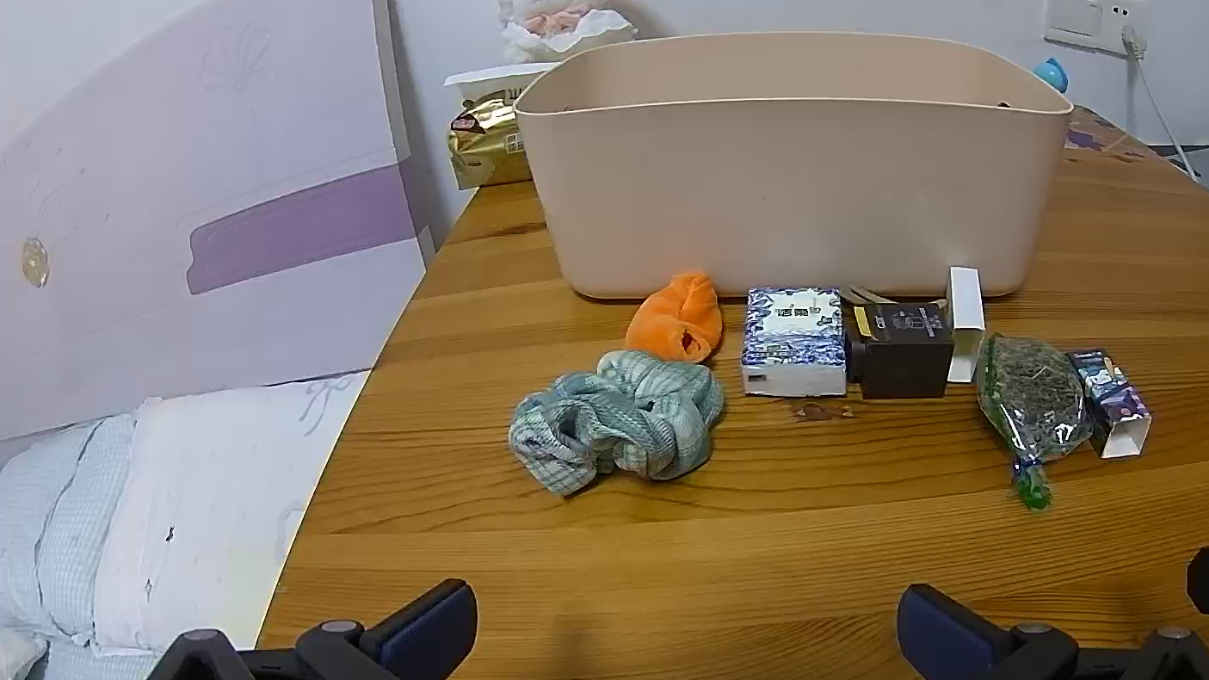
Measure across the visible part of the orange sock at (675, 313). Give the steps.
Real span ~ 4.3 cm
Edges: (641, 304), (724, 327)
Span in pixels = sqrt((724 - 641)**2 + (327 - 304)**2) = 86 px
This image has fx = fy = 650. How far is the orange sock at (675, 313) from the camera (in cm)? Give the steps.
Distance from the camera = focal length * real span / span in pixels = 650 * 4.3 / 86 = 32.5 cm
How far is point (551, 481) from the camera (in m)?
0.251
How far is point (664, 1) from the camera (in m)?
0.614
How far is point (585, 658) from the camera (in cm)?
21.0
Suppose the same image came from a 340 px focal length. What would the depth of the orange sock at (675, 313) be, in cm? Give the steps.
Distance from the camera = focal length * real span / span in pixels = 340 * 4.3 / 86 = 17.0 cm
